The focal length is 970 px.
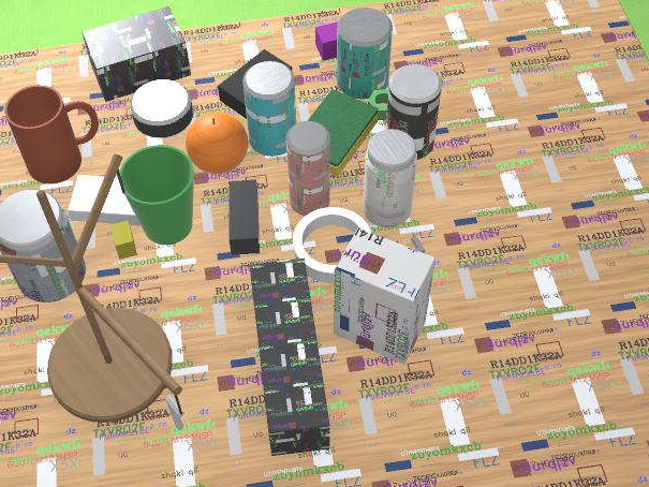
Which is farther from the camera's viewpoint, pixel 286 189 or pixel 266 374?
pixel 286 189

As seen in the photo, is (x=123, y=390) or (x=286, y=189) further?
(x=286, y=189)

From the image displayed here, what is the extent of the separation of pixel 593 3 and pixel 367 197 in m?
0.53

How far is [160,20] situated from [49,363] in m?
0.53

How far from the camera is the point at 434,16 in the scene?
4.826 feet

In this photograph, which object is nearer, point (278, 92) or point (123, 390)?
point (123, 390)

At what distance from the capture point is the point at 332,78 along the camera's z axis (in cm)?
140.2

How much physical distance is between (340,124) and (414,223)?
0.570 feet

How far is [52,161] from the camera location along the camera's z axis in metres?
1.26

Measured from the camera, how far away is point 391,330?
1.10 meters

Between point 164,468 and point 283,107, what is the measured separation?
473 millimetres

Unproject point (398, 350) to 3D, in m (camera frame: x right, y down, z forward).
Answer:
(0.085, 0.122, 1.125)

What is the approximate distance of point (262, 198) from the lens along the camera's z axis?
1.28 metres

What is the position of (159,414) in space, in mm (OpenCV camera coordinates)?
(-190, 197, 1112)

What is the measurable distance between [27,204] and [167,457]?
33.5 centimetres

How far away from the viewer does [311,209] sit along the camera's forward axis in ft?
4.10

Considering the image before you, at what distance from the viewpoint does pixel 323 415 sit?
104.0 centimetres

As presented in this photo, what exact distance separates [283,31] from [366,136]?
241 millimetres

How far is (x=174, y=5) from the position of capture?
283.5 cm

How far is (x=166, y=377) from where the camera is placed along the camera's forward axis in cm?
89.2

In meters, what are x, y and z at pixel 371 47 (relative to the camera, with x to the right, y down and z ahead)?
(0.062, -0.259, 1.293)
